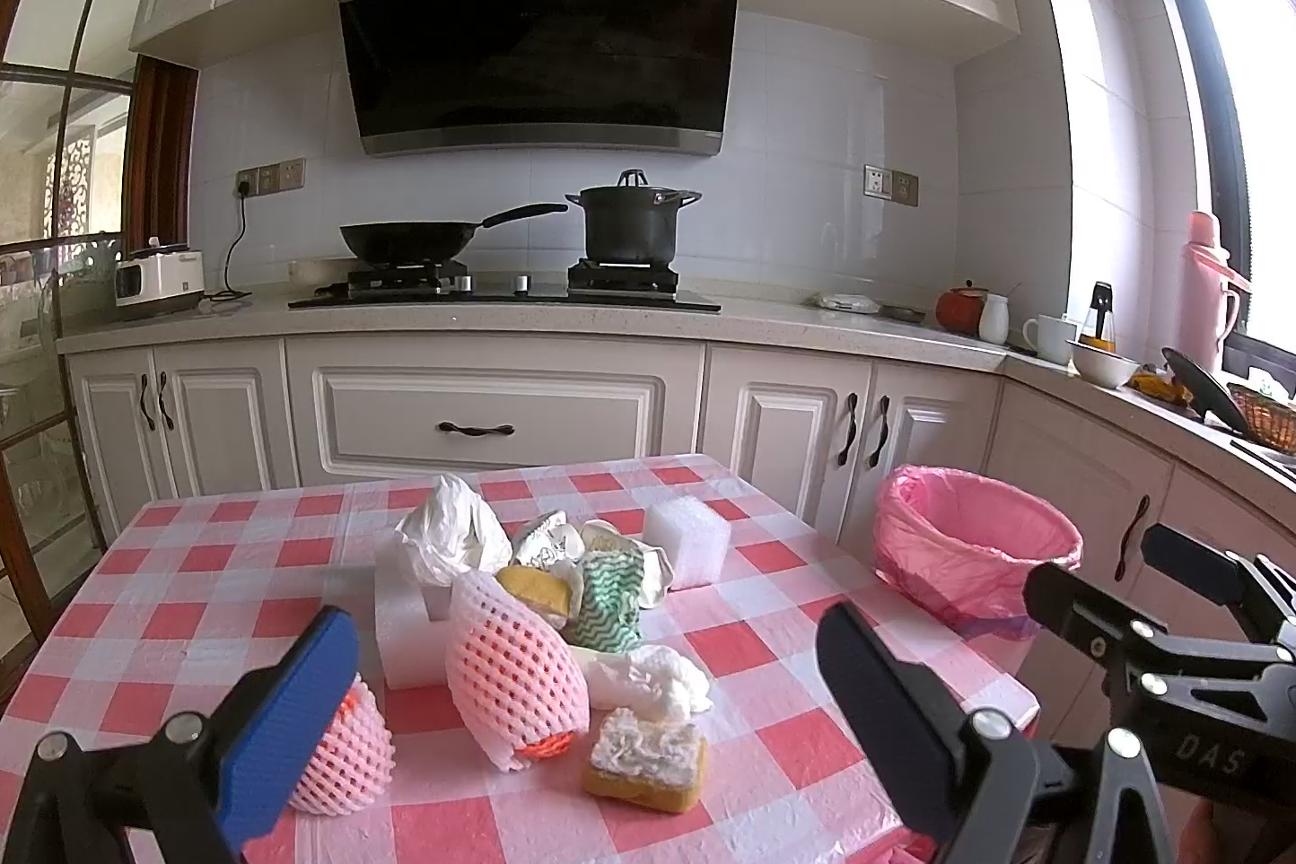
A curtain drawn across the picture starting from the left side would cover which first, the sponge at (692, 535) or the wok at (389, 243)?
The wok
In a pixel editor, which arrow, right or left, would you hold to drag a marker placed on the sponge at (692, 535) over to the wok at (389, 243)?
Left
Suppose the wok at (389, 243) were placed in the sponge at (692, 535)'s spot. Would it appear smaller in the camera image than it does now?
No
